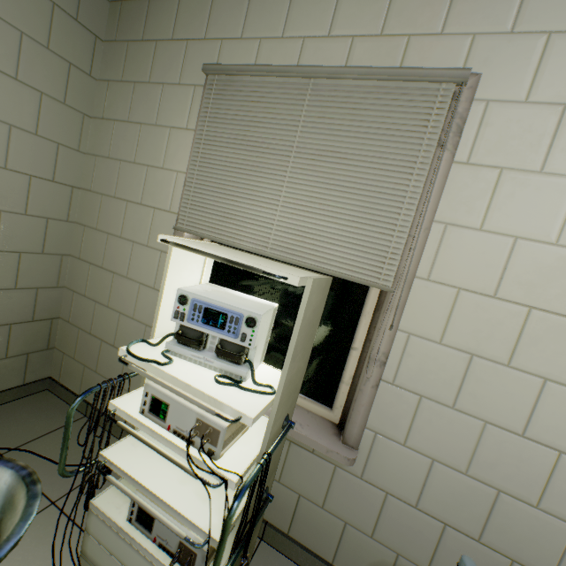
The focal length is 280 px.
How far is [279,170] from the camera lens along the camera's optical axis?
1435 millimetres

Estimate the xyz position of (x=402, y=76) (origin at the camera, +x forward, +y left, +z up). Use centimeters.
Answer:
(118, -50, 86)

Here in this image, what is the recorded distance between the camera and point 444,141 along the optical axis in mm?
1176

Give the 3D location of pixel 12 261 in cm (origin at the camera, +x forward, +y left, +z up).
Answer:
(183, 175, 14)

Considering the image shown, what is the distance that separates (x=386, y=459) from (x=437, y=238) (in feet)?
3.40

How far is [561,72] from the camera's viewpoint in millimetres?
1049

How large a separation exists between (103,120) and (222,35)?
1016 mm

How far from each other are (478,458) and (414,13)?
191 cm

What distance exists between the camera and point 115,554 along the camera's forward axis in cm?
105

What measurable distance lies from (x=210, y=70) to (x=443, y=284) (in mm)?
1619

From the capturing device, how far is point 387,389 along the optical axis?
1311 millimetres

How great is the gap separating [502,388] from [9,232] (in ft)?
9.13

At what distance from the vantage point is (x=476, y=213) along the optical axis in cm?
116

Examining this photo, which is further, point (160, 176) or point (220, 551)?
point (160, 176)

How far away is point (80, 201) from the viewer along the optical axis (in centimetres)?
207

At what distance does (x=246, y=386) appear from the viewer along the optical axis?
0.98m

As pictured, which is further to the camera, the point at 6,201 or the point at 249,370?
the point at 6,201

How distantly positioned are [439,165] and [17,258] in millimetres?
2497

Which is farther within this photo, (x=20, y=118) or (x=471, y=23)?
(x=20, y=118)

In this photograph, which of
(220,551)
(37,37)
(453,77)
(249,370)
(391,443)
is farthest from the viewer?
(37,37)

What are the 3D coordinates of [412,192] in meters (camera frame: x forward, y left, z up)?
(1.21, -0.55, 0.39)

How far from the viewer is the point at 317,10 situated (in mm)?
1382

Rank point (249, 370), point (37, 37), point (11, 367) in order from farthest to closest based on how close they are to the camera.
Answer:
1. point (11, 367)
2. point (37, 37)
3. point (249, 370)
